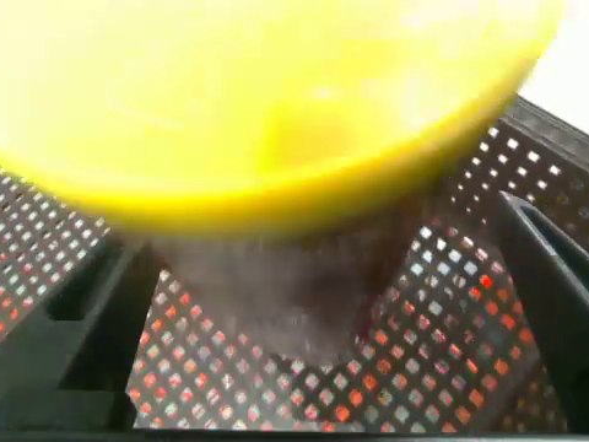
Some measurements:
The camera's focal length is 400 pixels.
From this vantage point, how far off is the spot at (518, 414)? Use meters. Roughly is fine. 0.19 meters
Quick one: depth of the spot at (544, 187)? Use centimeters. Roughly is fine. 19 centimeters
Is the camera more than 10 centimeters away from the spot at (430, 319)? yes
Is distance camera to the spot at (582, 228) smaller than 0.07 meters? no
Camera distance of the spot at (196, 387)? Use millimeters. 217 millimeters
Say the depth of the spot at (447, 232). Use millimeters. 228 millimeters
